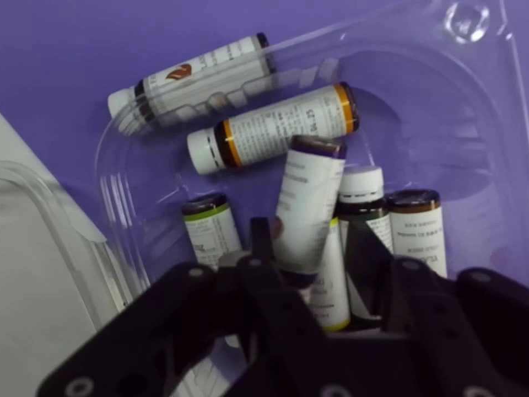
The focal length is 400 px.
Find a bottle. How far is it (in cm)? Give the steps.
Location: (248, 138)
Edges: (190, 155), (355, 104)
Span in pixels = √((355 − 190)² + (155 − 104)²) = 173 px
Actual span ≈ 7.7 cm
Depth = focal length × actual span / span in pixels = 400 × 7.7 / 173 = 17.8 cm
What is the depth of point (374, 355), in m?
0.091
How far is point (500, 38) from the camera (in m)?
0.187
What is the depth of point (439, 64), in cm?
19.1
